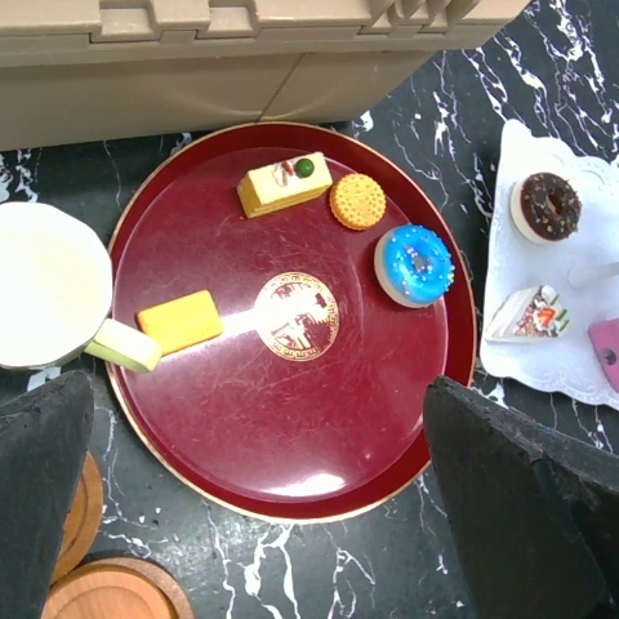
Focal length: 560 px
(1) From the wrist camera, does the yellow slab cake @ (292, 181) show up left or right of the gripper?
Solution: It's right for the yellow slab cake @ (292, 181).
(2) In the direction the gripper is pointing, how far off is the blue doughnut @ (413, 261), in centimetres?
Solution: It's 23.7 centimetres.
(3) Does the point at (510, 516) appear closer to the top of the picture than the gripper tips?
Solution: No.
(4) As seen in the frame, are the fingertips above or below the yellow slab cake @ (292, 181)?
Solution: In the frame, the fingertips are below the yellow slab cake @ (292, 181).
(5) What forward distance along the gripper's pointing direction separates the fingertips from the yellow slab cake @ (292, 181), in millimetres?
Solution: 260 millimetres forward.
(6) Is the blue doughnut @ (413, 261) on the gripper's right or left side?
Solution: Right, as far as I can tell.
